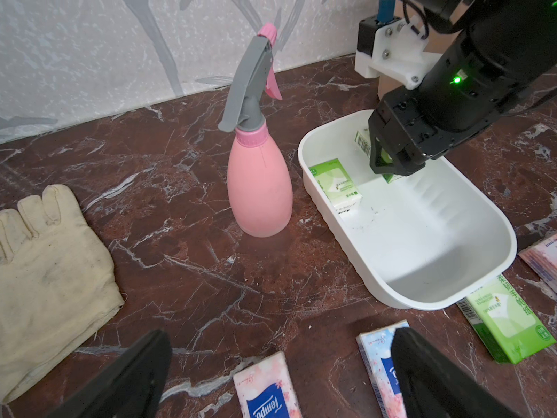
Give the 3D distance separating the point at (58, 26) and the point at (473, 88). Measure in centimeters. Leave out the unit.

57.2

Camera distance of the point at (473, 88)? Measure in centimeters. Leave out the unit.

16.3

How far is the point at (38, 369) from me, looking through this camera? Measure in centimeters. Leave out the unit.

25.0

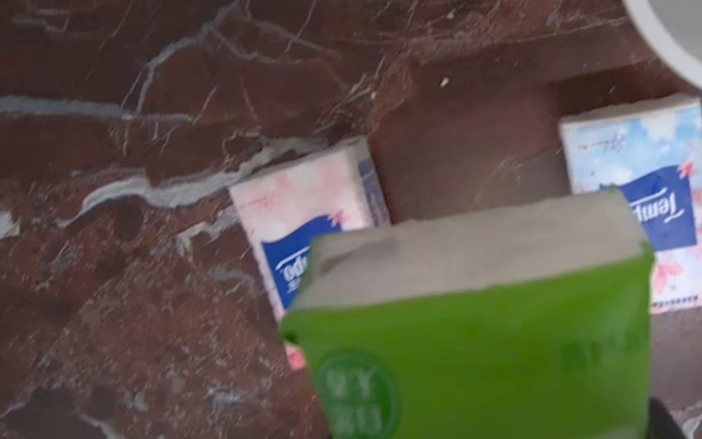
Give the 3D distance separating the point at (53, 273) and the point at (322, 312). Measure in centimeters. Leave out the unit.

25.5

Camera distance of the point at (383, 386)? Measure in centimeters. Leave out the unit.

7.3

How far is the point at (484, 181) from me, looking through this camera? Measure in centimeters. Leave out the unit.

22.6

